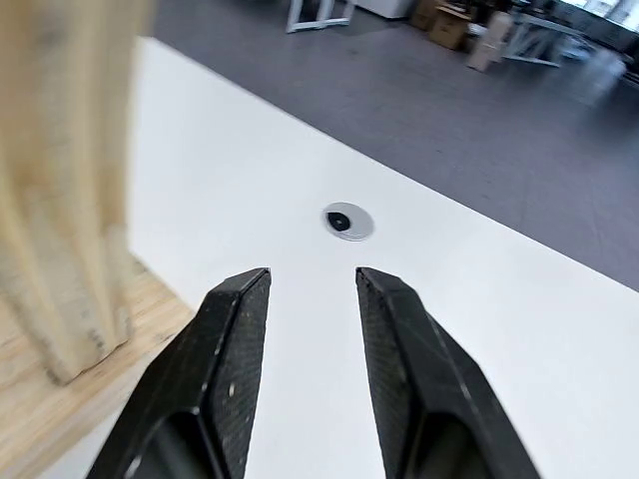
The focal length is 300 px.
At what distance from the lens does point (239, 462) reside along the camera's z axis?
0.218 ft

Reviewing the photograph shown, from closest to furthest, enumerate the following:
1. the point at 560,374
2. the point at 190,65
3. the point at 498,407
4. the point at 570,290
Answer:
the point at 498,407 < the point at 560,374 < the point at 570,290 < the point at 190,65

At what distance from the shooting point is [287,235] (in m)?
0.293

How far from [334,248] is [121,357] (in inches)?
7.46

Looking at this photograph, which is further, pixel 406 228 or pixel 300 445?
pixel 406 228

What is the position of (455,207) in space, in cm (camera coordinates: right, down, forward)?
(17.7, -6.5, 38.3)

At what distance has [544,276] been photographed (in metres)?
0.329

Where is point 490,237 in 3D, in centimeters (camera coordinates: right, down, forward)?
(20.5, -2.6, 35.6)

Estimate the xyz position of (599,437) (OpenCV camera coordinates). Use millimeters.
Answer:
(213, 134, 223)

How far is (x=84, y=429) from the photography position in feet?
0.468

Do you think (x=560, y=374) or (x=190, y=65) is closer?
(x=560, y=374)

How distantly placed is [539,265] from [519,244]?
3.2 cm

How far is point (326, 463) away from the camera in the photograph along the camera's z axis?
173mm

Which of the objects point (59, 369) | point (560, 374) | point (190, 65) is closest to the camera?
point (59, 369)

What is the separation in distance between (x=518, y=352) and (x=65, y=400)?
1.038ft

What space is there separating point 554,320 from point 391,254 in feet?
0.542

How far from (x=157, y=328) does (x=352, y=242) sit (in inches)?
7.45

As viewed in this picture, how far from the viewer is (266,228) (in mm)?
293

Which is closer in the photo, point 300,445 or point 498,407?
point 498,407

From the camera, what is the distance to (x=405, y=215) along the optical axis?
35.1 cm

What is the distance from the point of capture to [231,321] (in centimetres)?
6.6

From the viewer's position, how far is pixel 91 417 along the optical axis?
0.481ft

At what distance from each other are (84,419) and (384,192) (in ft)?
1.116
